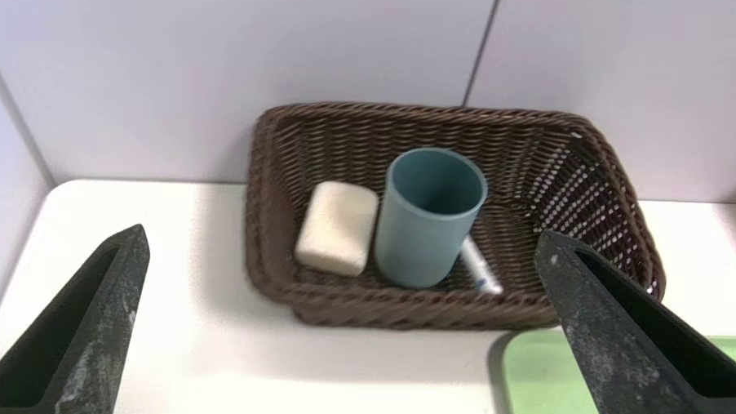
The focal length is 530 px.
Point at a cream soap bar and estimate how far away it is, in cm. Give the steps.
Pixel: (338, 226)
Endpoints: (303, 220), (371, 236)
Apparent size = sqrt((371 - 303)^2 + (236 - 220)^2) = 70 px
True size ≈ 6.1 cm
Depth = focal length * true size / apparent size = 530 * 6.1 / 70 = 46.2 cm
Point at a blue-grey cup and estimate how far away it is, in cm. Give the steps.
Pixel: (428, 215)
Endpoints: (383, 199), (466, 236)
Apparent size = sqrt((466 - 383)^2 + (236 - 199)^2) = 91 px
True size ≈ 7.2 cm
Depth = focal length * true size / apparent size = 530 * 7.2 / 91 = 41.9 cm
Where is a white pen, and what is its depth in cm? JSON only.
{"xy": [478, 265], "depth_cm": 48.5}
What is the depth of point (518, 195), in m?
0.520
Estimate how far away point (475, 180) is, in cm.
41.3
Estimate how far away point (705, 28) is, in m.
0.402
